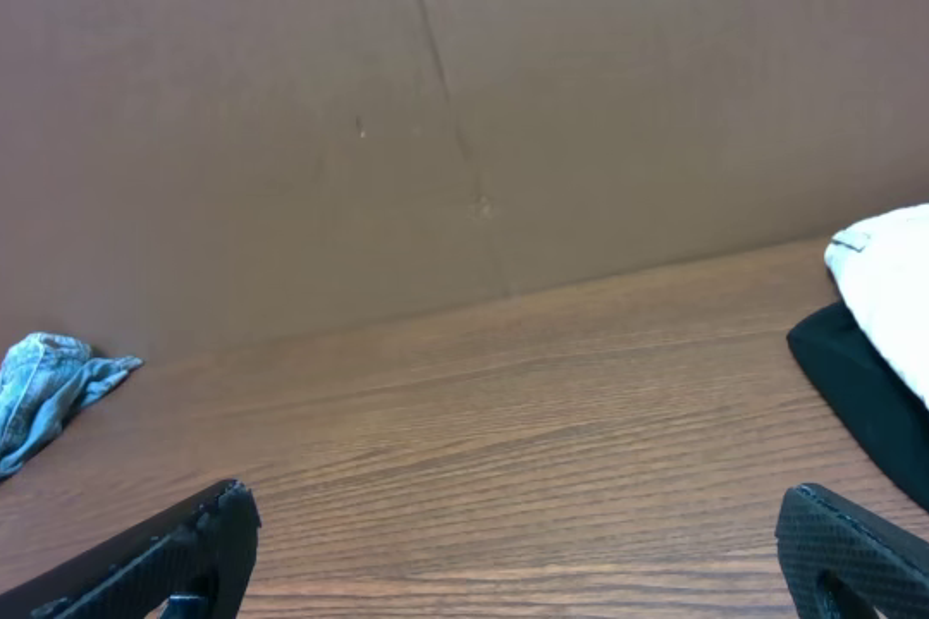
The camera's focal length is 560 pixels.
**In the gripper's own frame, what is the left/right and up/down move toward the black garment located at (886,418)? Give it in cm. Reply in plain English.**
The alignment correction needed for the black garment located at (886,418) in gripper coordinates is 21.6 centimetres right and 12.3 centimetres down.

